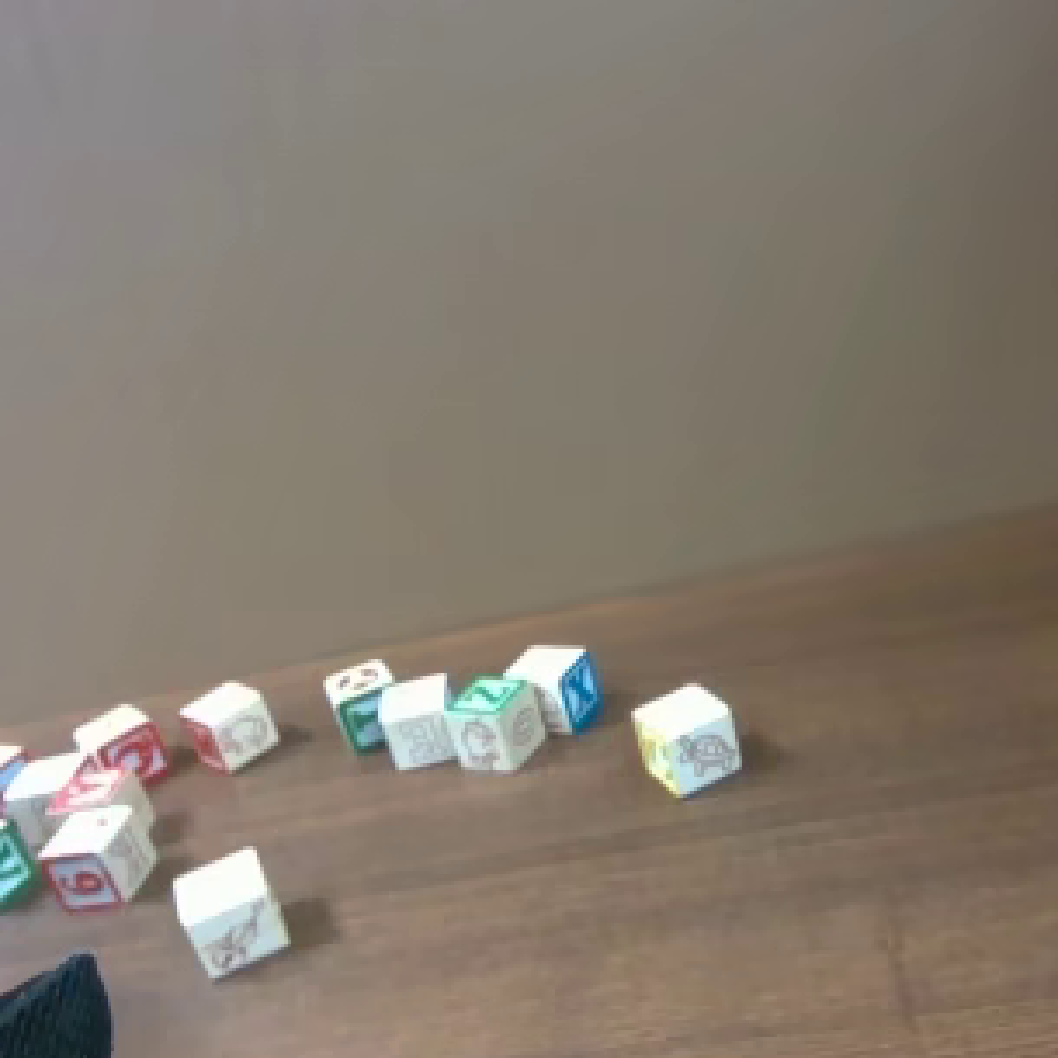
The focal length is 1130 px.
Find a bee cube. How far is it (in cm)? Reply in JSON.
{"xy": [685, 723], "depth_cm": 44.6}
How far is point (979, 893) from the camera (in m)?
0.368
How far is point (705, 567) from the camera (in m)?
0.636
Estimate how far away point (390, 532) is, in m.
0.619
